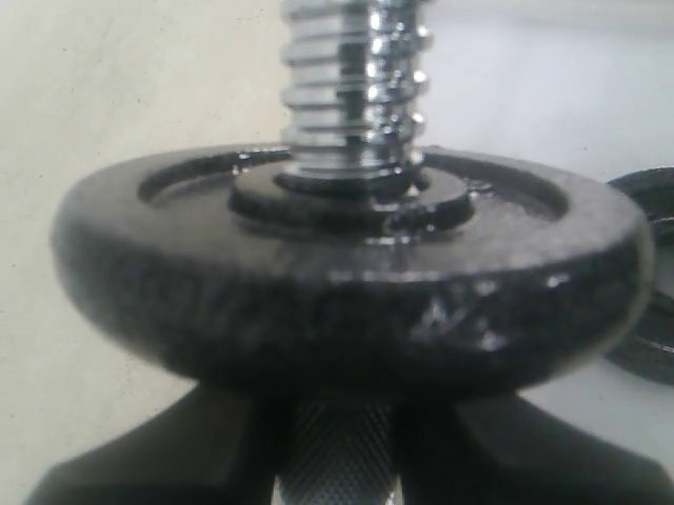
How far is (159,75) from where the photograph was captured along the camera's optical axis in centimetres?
37.9

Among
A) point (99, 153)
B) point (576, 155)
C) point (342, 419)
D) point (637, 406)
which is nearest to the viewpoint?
point (342, 419)

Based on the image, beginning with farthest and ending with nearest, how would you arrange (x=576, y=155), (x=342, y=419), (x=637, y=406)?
(x=576, y=155), (x=637, y=406), (x=342, y=419)

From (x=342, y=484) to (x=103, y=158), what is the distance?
32.9cm

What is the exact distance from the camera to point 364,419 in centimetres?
8.9

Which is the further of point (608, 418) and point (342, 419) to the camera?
point (608, 418)

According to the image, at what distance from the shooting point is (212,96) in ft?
1.16

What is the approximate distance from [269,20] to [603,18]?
21.2cm

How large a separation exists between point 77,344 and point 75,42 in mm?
258

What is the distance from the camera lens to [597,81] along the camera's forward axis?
0.883 feet

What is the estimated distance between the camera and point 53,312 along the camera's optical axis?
32.1 cm

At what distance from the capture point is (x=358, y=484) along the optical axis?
9.1 cm

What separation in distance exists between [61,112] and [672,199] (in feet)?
1.31

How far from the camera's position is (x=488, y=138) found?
27.6 cm

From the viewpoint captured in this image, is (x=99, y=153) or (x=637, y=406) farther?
(x=99, y=153)

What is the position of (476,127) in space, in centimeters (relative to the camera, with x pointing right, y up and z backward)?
(7.6, 5.5, -28.0)

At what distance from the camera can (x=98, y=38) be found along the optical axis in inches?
16.52

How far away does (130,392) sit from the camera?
282mm

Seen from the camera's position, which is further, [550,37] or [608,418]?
[550,37]

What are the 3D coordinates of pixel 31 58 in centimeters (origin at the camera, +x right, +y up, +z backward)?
(-25.3, 14.3, -43.7)

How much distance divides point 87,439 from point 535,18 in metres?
0.34

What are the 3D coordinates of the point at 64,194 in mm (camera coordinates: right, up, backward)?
(-186, 24, -359)

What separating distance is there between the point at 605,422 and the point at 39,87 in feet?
1.46
